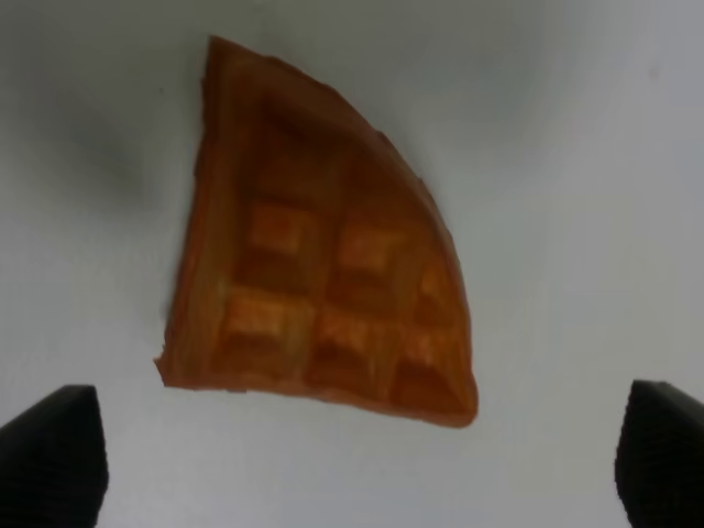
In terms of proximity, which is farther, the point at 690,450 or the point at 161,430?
the point at 161,430

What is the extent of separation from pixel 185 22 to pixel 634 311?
0.168 m

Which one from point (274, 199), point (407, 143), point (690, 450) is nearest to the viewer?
point (690, 450)

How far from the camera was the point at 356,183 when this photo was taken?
16.3 cm

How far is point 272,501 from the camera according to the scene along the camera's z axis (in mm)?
207

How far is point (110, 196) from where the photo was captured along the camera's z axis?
0.586 ft

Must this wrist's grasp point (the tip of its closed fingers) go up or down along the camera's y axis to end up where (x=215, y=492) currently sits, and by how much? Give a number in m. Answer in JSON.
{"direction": "down", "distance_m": 0.037}

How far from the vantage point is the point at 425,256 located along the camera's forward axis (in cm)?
17.0

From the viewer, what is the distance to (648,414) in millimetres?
112

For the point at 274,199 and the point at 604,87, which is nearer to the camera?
the point at 274,199

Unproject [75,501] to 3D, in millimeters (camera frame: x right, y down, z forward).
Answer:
(-43, 37, 106)

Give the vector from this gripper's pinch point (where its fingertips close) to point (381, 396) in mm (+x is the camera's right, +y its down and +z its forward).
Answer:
(3, 2, 48)

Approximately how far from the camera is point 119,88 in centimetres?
17.2

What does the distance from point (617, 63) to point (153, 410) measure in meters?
0.176

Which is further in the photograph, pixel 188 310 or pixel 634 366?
pixel 634 366

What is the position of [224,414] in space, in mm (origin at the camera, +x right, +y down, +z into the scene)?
(-37, 43, 198)

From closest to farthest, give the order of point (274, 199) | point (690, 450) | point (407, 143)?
point (690, 450), point (274, 199), point (407, 143)

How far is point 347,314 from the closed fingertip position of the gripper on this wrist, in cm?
5.1

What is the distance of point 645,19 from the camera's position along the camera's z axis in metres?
0.208

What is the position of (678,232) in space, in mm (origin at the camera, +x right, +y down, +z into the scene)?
(111, -12, 225)

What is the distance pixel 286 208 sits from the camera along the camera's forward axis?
0.160 metres

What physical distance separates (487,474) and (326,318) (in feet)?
0.314

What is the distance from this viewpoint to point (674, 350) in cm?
23.3

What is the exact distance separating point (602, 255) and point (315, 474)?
117 mm

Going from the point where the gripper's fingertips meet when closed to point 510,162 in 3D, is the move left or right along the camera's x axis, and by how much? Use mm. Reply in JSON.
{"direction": "right", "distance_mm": 45}

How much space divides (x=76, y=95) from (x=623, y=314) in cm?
18.1

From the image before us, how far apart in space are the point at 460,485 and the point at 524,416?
0.103 feet
